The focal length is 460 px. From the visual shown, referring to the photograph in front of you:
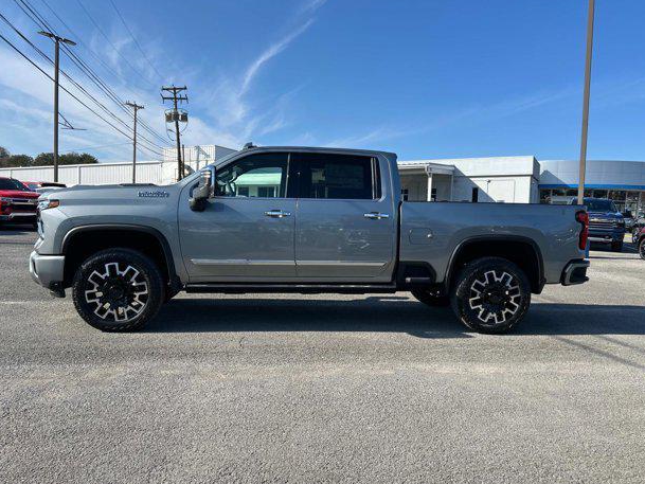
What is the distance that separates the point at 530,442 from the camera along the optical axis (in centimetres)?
294

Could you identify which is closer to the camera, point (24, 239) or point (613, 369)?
point (613, 369)

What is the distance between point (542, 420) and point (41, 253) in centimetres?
498

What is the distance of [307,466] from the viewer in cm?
260

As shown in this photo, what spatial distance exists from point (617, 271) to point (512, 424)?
10.8 meters

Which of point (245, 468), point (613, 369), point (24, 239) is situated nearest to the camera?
point (245, 468)

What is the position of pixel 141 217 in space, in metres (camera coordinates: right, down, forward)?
(-1.95, -0.26, 4.99)

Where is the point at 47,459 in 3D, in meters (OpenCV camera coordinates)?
(-1.55, 1.22, 2.59)

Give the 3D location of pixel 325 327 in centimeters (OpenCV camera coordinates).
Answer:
(4, 102, 554)

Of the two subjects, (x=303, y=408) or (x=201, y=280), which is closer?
(x=303, y=408)

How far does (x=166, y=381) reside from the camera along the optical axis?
3724mm

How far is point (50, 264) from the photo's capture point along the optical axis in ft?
16.1

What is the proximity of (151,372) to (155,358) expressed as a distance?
1.17 ft

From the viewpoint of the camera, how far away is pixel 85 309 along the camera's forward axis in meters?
4.94

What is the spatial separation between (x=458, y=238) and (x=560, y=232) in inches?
47.6

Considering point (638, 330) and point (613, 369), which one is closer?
point (613, 369)

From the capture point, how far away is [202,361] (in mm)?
4208

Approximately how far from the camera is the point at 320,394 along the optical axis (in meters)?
3.56

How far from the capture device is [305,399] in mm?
3453

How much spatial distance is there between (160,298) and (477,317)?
356 cm

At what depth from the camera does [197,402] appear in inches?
132

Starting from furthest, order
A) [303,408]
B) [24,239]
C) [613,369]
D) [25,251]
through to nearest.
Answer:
[24,239] > [25,251] > [613,369] > [303,408]

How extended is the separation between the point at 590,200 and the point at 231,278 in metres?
18.5
